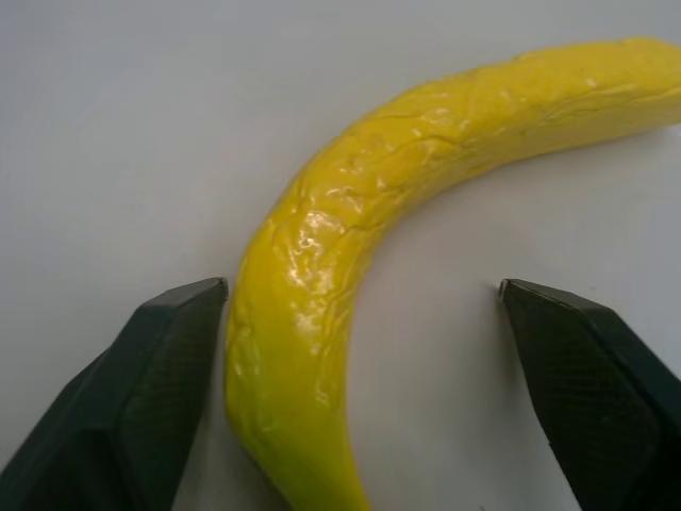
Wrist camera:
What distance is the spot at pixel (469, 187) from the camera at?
approx. 11.5 cm
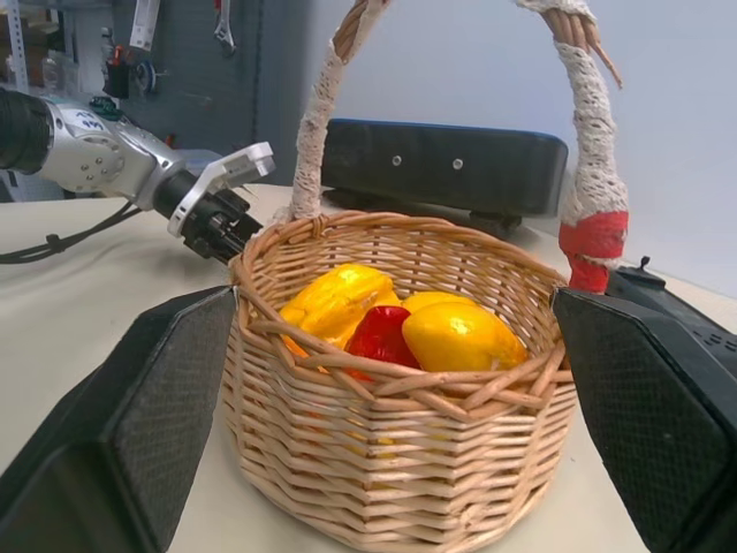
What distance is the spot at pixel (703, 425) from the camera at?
approx. 5.7 cm
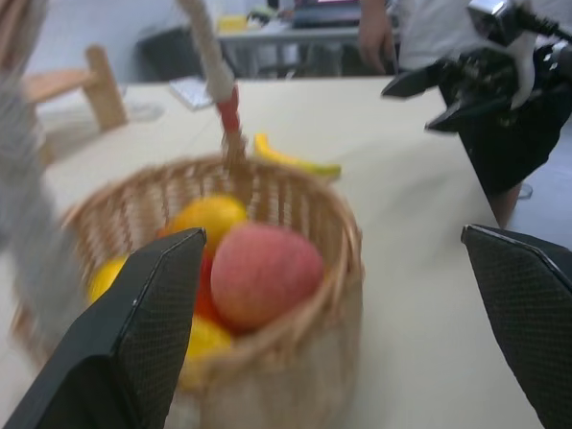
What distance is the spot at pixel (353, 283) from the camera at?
approx. 19.1 cm
